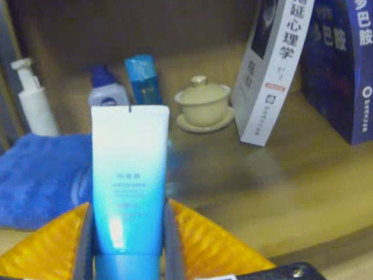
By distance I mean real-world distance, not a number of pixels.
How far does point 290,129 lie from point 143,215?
1.003 ft

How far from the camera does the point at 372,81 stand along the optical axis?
265 mm

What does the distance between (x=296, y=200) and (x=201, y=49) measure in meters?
0.318

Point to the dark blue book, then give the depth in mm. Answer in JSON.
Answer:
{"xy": [356, 28], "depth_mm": 242}

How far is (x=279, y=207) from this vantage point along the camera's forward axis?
0.842ft

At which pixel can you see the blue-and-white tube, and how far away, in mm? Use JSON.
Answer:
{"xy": [131, 154], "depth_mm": 126}

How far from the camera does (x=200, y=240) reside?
109 millimetres

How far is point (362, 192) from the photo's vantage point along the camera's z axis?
0.241 metres

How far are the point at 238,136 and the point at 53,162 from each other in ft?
0.778

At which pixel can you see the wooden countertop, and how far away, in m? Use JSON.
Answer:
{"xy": [319, 181], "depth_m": 0.275}

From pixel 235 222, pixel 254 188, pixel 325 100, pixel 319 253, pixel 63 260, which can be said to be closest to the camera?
pixel 63 260

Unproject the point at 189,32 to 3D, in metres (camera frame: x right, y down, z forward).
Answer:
(0.009, -0.196, 0.443)

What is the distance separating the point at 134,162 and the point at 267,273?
0.077 m

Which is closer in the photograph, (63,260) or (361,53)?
(63,260)

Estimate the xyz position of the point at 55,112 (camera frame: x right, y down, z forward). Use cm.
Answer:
(-23.7, -5.2, 49.5)

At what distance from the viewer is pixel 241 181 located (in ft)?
1.003

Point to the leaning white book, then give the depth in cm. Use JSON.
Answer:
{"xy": [277, 45], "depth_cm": 30.0}

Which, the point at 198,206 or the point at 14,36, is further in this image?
the point at 14,36

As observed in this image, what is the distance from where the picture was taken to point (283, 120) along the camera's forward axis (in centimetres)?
41.0

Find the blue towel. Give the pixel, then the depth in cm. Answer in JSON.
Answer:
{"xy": [30, 181], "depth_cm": 25.2}

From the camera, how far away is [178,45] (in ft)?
1.483

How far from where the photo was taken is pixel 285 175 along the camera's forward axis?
29.7cm
